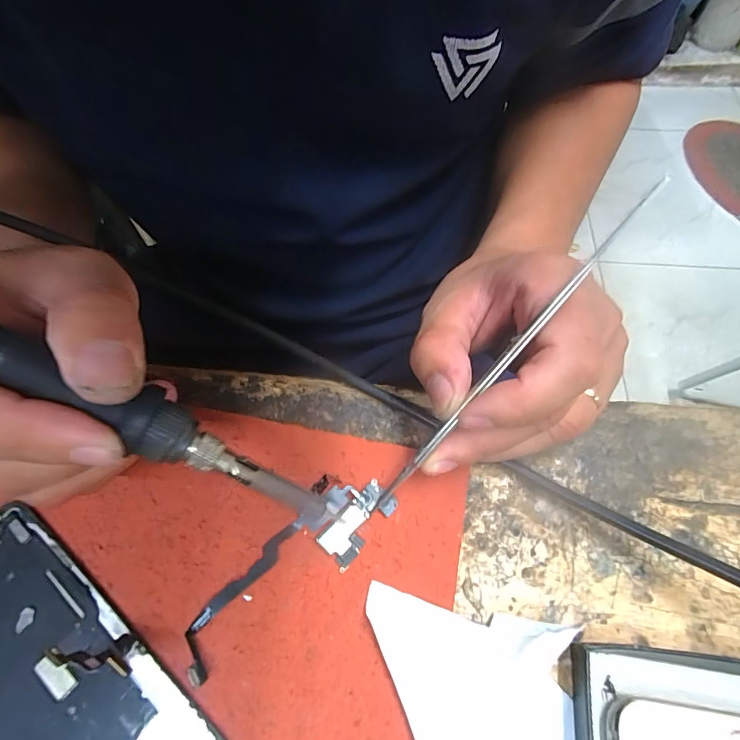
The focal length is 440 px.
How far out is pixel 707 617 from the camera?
0.170 meters

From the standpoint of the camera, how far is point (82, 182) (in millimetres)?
276

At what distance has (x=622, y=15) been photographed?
247 mm

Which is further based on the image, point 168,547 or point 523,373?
point 168,547

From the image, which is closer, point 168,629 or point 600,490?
point 168,629

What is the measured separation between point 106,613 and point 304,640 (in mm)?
76

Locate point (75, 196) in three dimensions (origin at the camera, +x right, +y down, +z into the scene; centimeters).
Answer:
(-18.4, -10.8, 27.5)

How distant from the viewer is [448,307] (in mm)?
196

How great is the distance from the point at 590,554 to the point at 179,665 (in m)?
0.164

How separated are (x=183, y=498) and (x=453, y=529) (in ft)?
0.379

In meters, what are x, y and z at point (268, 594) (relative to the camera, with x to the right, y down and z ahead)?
(-0.039, 0.088, 0.172)

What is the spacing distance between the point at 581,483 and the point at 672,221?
1416mm

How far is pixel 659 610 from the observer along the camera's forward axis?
171 mm

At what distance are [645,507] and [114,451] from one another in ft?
0.672

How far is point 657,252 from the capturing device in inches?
50.00

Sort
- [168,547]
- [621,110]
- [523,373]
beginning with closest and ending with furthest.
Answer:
[523,373]
[168,547]
[621,110]

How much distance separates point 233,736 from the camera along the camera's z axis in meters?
0.151

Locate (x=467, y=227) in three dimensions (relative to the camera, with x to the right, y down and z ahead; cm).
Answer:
(7.9, -11.5, 35.8)

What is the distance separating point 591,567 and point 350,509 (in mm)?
100

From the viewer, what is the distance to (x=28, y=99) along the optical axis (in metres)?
0.250

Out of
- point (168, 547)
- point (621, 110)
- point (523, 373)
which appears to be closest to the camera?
point (523, 373)

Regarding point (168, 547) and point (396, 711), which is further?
point (168, 547)

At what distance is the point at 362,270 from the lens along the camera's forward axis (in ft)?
1.105
